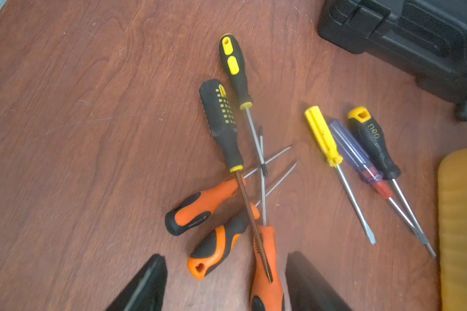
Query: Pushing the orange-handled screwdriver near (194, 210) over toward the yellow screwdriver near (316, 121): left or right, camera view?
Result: right
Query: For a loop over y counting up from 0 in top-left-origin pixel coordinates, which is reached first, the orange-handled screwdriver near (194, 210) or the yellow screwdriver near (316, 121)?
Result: the yellow screwdriver
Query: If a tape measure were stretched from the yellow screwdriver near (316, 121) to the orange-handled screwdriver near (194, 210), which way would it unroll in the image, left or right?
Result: left
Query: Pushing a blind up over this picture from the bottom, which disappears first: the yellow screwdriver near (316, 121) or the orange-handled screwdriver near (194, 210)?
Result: the orange-handled screwdriver
